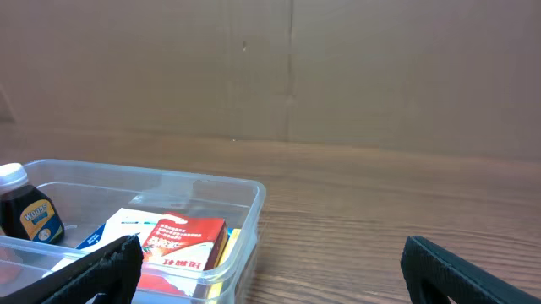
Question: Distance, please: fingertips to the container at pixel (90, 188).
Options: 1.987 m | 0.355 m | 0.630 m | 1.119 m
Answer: 0.355 m

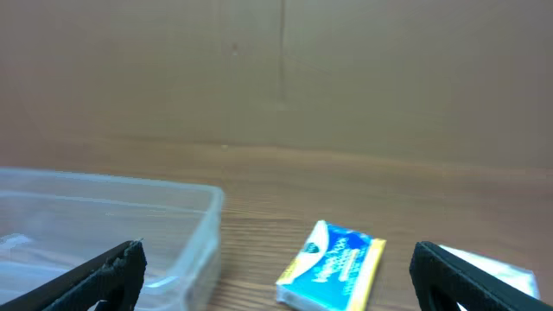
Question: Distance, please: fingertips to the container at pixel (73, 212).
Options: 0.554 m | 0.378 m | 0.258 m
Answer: 0.378 m

